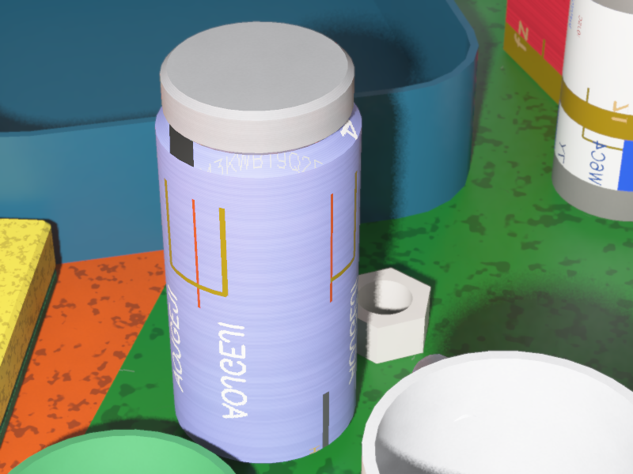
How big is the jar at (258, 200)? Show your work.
Real span ≈ 14.7 cm
Opposite edges: (258, 22), (258, 463)
Span in pixels = 463 − 22 = 441 px
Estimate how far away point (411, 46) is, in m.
0.736
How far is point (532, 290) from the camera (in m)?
0.603
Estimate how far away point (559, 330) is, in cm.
58.3
